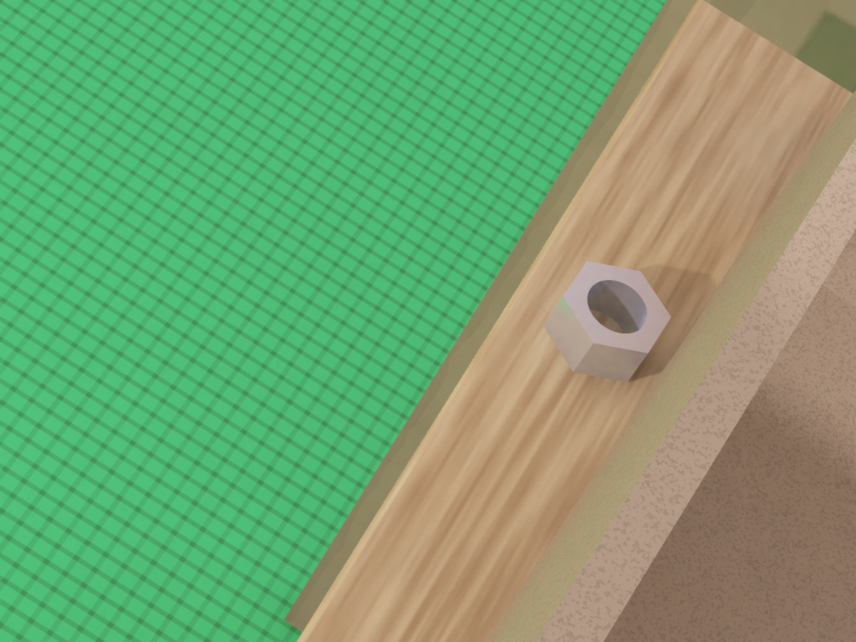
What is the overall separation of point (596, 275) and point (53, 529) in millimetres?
672

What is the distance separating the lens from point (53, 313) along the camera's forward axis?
5.085 ft

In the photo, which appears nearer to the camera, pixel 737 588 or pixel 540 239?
pixel 737 588

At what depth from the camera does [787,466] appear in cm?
86.1

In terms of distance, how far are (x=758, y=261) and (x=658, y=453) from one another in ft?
0.518

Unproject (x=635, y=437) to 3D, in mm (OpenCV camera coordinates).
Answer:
(55, 31, 717)

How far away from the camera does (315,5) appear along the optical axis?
175.9 cm

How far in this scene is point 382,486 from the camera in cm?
137.2

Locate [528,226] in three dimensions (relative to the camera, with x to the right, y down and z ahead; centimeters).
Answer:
(4.5, -4.2, 120.6)

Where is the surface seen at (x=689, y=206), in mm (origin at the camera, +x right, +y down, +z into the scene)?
(88, -38, 916)

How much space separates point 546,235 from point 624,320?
0.335 meters

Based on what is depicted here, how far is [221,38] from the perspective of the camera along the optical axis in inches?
67.53

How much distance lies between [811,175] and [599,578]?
0.802 ft

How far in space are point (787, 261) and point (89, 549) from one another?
3.001 feet

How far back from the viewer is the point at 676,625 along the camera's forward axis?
31.91 inches

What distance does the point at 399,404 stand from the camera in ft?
5.242

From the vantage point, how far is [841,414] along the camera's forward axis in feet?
2.893

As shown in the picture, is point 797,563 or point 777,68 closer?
point 797,563

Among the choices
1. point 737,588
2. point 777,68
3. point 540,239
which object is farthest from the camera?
point 540,239

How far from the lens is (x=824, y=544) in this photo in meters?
0.848

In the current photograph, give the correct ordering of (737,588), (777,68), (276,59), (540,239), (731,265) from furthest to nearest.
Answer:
(276,59)
(540,239)
(777,68)
(731,265)
(737,588)

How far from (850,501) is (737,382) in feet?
0.967

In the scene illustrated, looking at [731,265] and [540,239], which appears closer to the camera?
[731,265]
